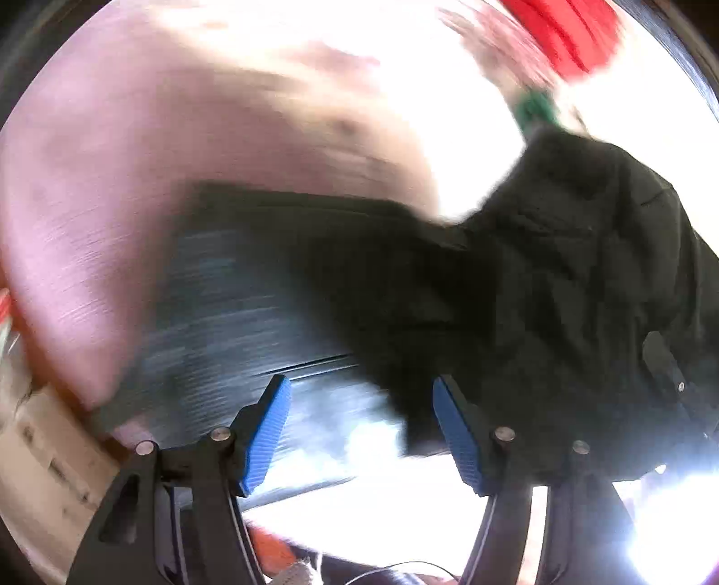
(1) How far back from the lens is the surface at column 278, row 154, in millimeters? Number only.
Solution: 198
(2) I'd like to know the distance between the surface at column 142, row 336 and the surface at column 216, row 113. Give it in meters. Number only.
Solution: 0.179
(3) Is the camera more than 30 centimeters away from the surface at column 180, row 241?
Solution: No
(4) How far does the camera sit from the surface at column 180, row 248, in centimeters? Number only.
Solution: 15.9
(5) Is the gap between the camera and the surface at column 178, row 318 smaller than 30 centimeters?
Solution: Yes
